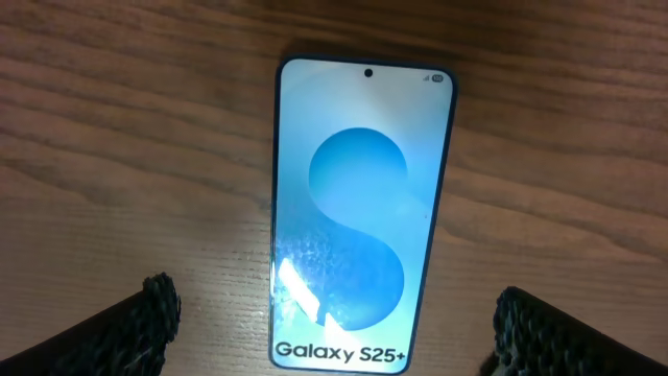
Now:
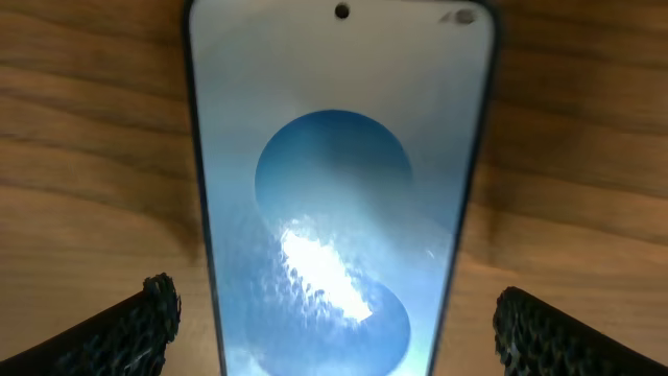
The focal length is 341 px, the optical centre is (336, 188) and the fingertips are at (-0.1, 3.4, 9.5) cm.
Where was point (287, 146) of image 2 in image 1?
[331, 150]
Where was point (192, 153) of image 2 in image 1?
[272, 153]
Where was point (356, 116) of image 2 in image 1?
[374, 132]
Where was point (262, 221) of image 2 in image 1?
[311, 199]
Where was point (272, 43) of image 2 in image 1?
[328, 88]
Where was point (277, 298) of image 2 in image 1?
[315, 252]
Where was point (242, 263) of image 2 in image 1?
[294, 226]
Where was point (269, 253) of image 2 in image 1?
[313, 220]
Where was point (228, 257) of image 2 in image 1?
[285, 221]
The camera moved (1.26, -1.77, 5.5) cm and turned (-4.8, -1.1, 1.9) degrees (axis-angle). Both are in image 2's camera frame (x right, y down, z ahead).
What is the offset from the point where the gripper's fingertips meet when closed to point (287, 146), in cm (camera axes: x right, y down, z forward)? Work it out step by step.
In image 1: (331, 150)
Lens distortion: small
With the camera's turn undone = (331, 150) rotated by (4.8, 1.1, -1.9) degrees = (336, 121)
Shift in x = 336 - 287 = 49 px
Pixels from centre = 336 - 336 = 0 px
Depth = (focal length · move right - pixels from centre · move ahead) / shift = (341 · 1.26 - 0 · 5.5) / 49 = (429.66 - 0) / 49 = 429.66 / 49 = 8.8 cm
Right of the camera = (x - centre x) · depth / focal length = (287 - 336) · 8.8 / 341 = -1.3 cm
Down from the camera = (y - centre y) · depth / focal length = (146 - 188) · 8.8 / 341 = -1.1 cm
From the fingertips = (right, down, depth) - fingertips = (-1.3, -1.1, 8.8) - (-0.1, 3.4, 9.5) = (-1.2, -4.5, -0.7) cm
Between the fingers? no
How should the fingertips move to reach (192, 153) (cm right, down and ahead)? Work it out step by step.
In image 1: (272, 153)
Lens distortion: small
With the camera's turn undone = (272, 153) rotated by (4.8, 1.1, -1.9) degrees = (276, 126)
Shift in x = 276 - 192 = 84 px
Pixels from centre = 276 - 336 = -60 px
Depth = (focal length · move right - pixels from centre · move ahead) / shift = (341 · 1.26 - (-60) · 5.5) / 84 = (429.66 - (-330)) / 84 = 759.66 / 84 = 9.0 cm
Right of the camera = (x - centre x) · depth / focal length = (192 - 336) · 9.0 / 341 = -3.8 cm
Down from the camera = (y - centre y) · depth / focal length = (153 - 188) · 9.0 / 341 = -0.9 cm
From the fingertips = (right, down, depth) - fingertips = (-3.8, -0.9, 9.0) - (-0.1, 3.4, 9.5) = (-3.7, -4.3, -0.5) cm
Between the fingers? no
